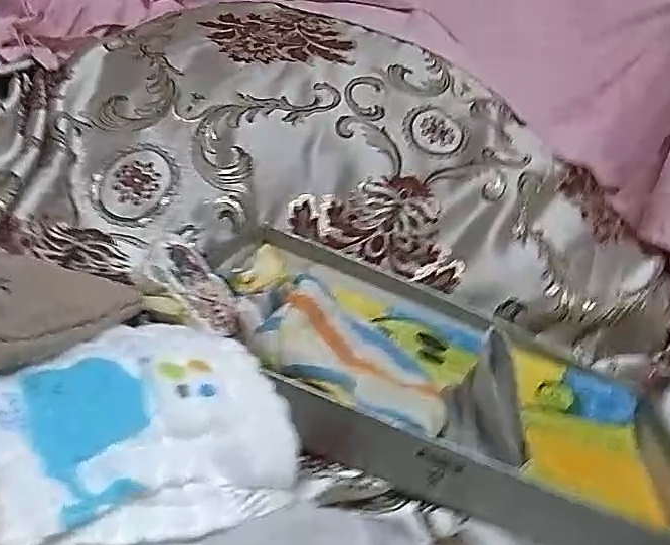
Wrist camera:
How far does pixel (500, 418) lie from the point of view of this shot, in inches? 14.5 inches
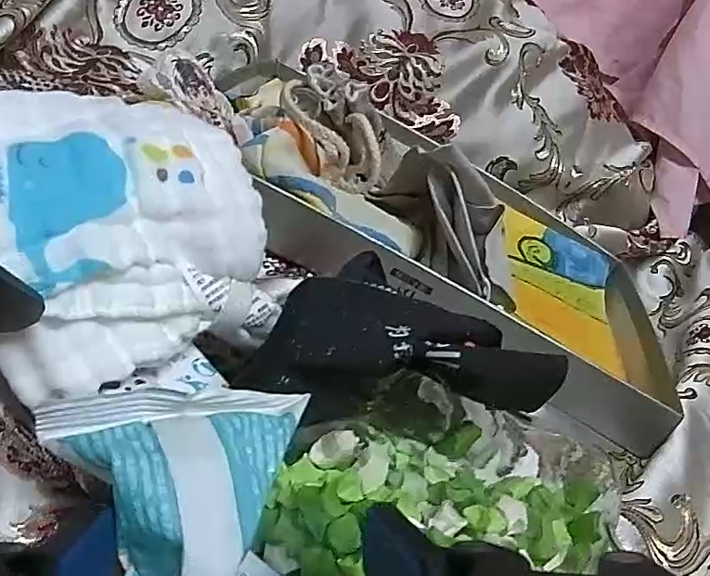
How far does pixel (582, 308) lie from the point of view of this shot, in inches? 20.1 inches
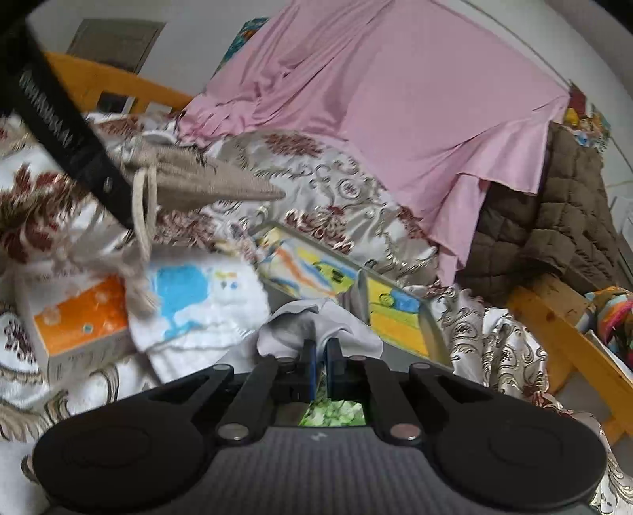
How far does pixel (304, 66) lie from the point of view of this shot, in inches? 35.2 inches
